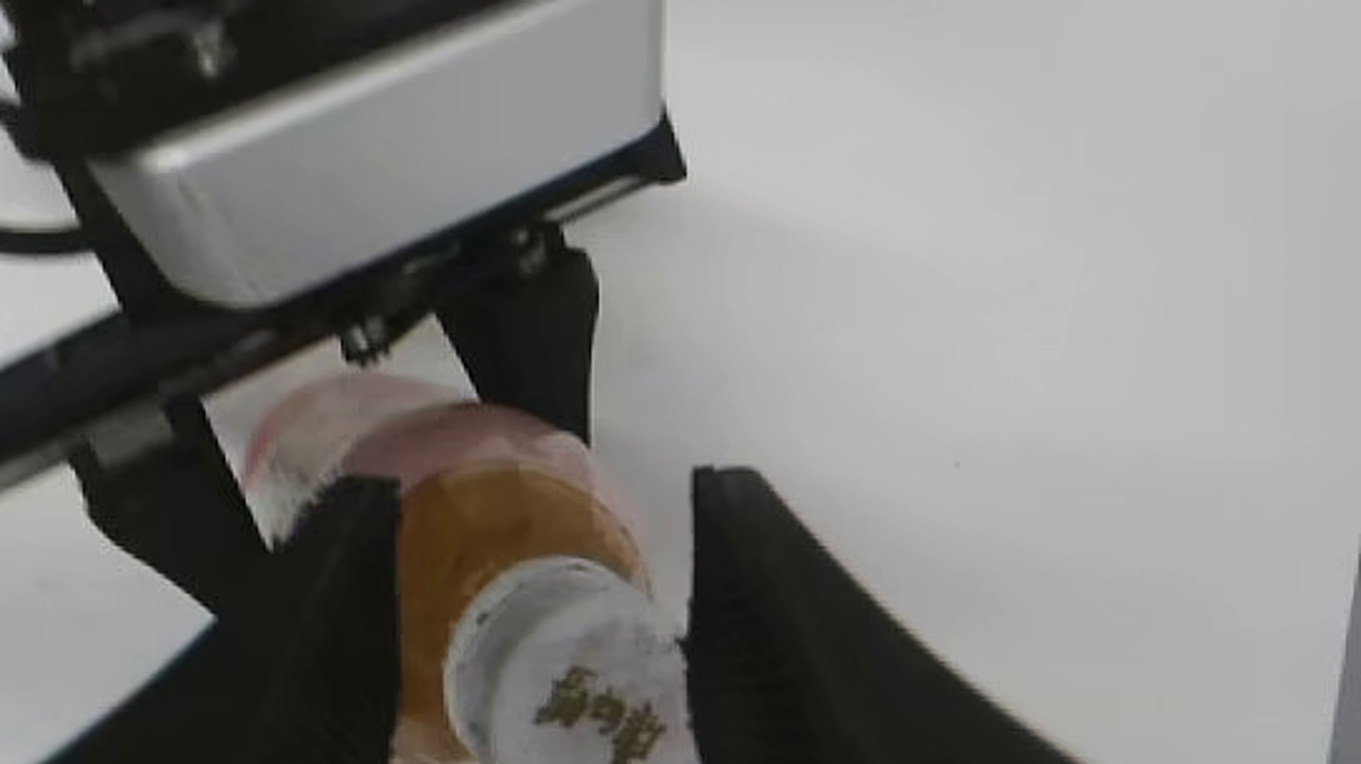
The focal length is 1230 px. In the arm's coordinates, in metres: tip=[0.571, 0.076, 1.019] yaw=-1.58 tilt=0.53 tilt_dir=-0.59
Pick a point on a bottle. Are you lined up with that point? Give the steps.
Bottle: at (545, 672)
Spot straight below the gripper: (382, 467)
Gap right in the image ≈ 0.006 m
Gap up in the image ≈ -0.017 m
Image right, in the arm's axes = (cos(yaw), sin(yaw)) = (cos(-1.58), sin(-1.58)) = (-0.009, -1.000)
Image up, in the arm's axes = (-sin(yaw), cos(yaw)) = (1.000, -0.009)
Move = gap right × image right + gap up × image up = 0.006 × (-0.009, -1.000) + (-0.017) × (1.000, -0.009) = (-0.017, -0.006) m
Goal = tip + move = (0.571, 0.076) + (-0.017, -0.006) = (0.554, 0.070) m
Length of the move = √((-0.017)² + (-0.006)²) = 0.018 m
Lined up (within 0.02 m)? 0.018 < 0.02, so yes
